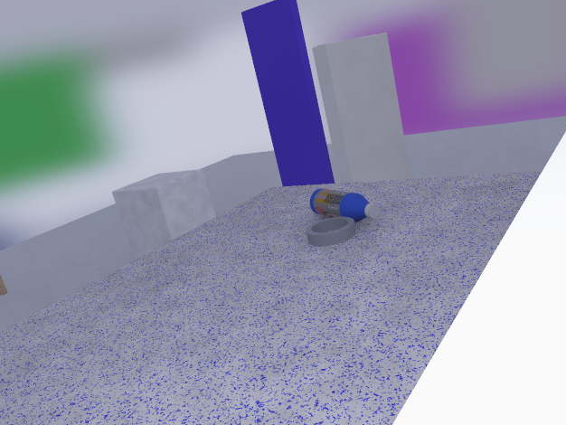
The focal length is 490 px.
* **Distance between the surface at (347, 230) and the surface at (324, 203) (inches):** 5.9
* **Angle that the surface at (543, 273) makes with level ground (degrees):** 0
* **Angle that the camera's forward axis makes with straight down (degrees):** 74
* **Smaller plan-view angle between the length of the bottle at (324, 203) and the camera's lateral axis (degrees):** 59
